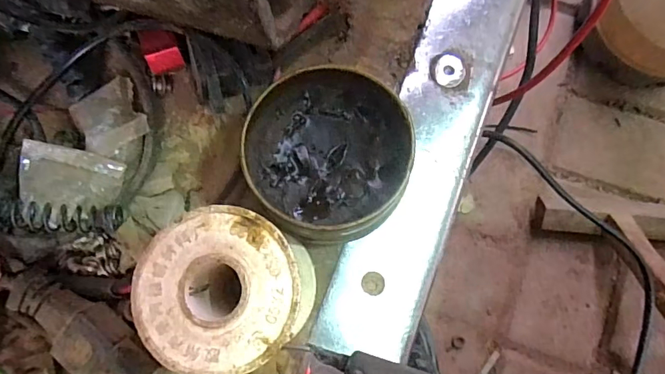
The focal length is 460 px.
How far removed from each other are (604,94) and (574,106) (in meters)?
0.037

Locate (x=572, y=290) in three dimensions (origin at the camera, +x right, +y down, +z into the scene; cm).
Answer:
(25.7, 11.1, 49.6)

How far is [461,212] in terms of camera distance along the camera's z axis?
522 millimetres

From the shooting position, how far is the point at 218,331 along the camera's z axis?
0.146 metres

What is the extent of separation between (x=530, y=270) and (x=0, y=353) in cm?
46.8

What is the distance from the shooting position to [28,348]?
0.201 metres

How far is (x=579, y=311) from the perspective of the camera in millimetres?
490

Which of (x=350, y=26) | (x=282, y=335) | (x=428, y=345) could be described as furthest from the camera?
(x=428, y=345)

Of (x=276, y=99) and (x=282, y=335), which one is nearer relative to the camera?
(x=282, y=335)

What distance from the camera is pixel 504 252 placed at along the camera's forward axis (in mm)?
507

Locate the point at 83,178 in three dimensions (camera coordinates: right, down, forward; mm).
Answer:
(-105, -4, 195)

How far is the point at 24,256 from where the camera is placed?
0.185 meters

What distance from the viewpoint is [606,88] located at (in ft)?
1.749

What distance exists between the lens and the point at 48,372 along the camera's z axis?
0.196 metres

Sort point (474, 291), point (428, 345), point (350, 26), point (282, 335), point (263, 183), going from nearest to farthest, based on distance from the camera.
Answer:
point (282, 335), point (263, 183), point (350, 26), point (428, 345), point (474, 291)

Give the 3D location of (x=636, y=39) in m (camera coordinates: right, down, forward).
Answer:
(0.308, -0.149, 0.468)

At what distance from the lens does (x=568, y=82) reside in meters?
0.540

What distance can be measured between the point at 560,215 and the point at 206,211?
426 mm

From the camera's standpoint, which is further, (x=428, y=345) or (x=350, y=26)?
(x=428, y=345)

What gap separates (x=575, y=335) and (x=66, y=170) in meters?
0.497

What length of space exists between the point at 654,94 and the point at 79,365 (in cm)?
61.1

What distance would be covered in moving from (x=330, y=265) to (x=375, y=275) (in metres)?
0.020

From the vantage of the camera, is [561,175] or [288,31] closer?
[288,31]
